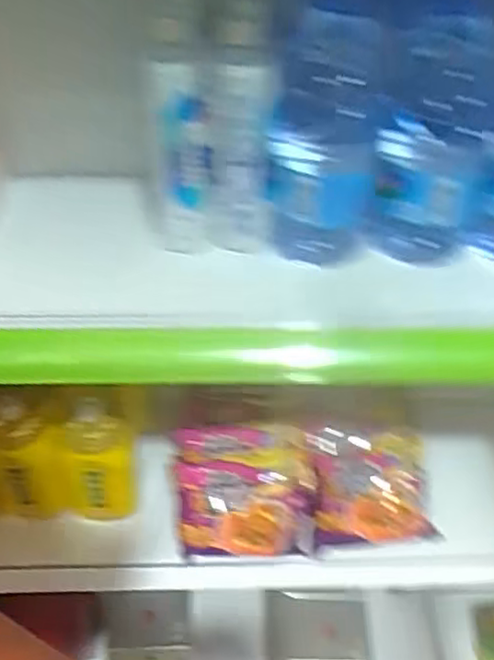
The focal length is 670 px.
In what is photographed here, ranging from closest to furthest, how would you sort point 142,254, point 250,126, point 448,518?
point 250,126
point 142,254
point 448,518

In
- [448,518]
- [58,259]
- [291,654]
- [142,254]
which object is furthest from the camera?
[448,518]

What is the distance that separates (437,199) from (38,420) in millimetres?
569

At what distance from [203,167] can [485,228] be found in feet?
0.957

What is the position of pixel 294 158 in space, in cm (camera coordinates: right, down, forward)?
(4.9, -17.2, 70.8)

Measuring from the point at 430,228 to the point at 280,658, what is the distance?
0.775 metres

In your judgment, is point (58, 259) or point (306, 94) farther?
point (58, 259)

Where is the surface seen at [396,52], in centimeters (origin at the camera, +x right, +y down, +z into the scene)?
(12.6, -23.1, 59.4)

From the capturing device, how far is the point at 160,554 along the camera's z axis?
894 mm

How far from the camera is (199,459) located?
0.909 meters

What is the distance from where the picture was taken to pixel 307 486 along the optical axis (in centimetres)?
88.7

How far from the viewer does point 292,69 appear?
0.618 meters

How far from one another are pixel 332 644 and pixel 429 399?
0.443 m

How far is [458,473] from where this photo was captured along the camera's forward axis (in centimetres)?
116.1

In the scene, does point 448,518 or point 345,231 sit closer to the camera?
point 345,231

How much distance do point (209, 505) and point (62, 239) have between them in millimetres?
383

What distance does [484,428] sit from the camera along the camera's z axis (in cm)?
107.6

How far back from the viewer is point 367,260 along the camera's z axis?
720mm

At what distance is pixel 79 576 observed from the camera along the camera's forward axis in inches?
34.90

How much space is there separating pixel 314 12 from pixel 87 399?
20.22 inches

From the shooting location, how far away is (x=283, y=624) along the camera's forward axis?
1.157 meters

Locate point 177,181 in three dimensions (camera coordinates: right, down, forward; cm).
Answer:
(-7.0, -14.8, 70.7)

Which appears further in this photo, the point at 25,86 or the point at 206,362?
the point at 25,86
